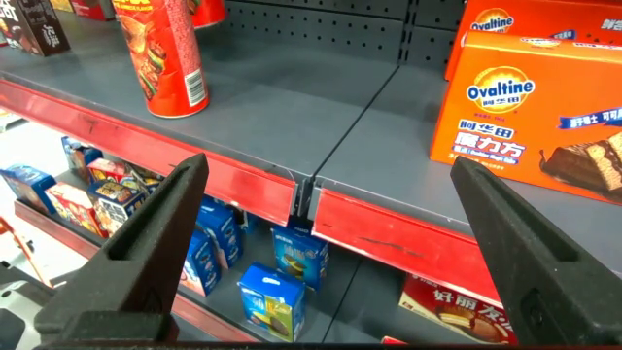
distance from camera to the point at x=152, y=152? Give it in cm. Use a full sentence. The z-distance from the camera to the point at x=152, y=152 is 33.6 cm.
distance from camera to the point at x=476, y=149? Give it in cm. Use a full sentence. The z-distance from the camera to the point at x=476, y=149 is 26.3 cm.
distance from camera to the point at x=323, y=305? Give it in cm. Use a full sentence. The z-distance from the camera to the point at x=323, y=305 is 62.1 cm.
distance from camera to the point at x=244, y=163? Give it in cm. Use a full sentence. The z-distance from the camera to the point at x=244, y=163 is 29.8 cm.
